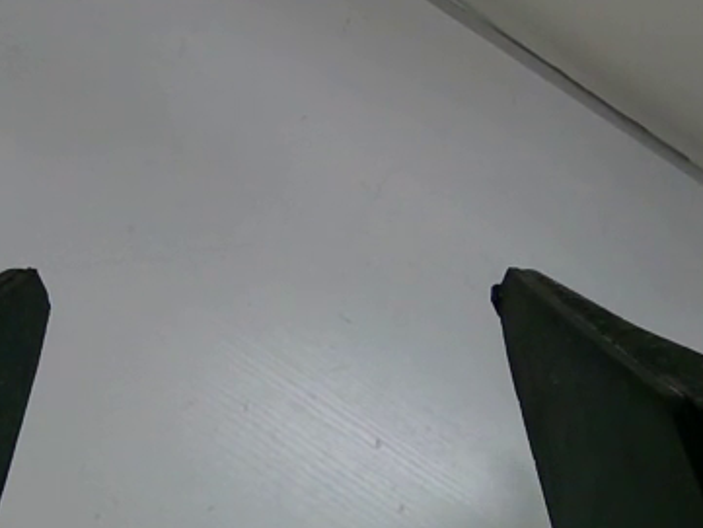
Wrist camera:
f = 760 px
Prompt: Estimate the distance from the camera to the spot at x=324, y=0.
Response: 57.9 centimetres

Prompt: How far is it from the spot at x=127, y=152 over to the spot at x=575, y=191?
Response: 34.5 centimetres

Prompt: Along the viewing direction, how far away is the spot at x=575, y=191?
Response: 60.9 centimetres

Prompt: Range to the spot at x=633, y=377?
Response: 9.6 centimetres

Prompt: If I'm looking through this camera, how far away is the spot at x=631, y=186?
Response: 63.1 centimetres

Prompt: Estimate how far from the lens the spot at x=250, y=525 is.
Response: 45.4 centimetres

Prompt: how much further back is the spot at x=127, y=152 compared to the spot at x=571, y=310
Response: 37.0 centimetres

Prompt: Quick check: how far is the spot at x=633, y=377 from the spot at x=571, y=310?
Response: 2.4 centimetres

